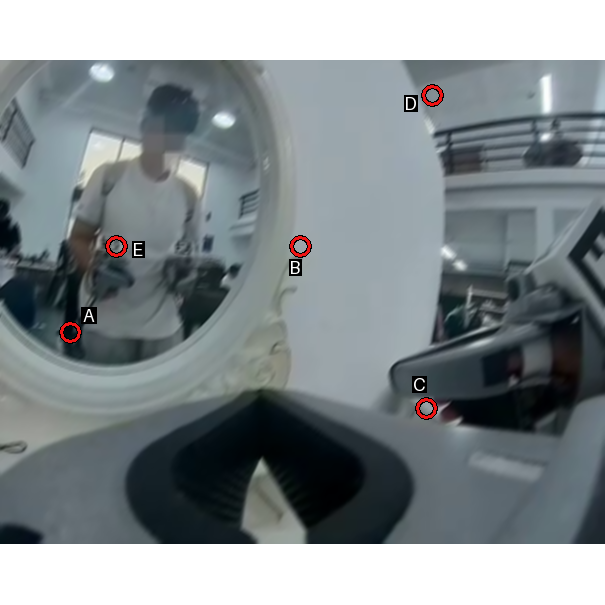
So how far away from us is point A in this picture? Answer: 22.6 centimetres
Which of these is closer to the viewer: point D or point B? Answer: point B
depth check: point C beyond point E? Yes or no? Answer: yes
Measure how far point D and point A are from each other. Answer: 550.9 centimetres
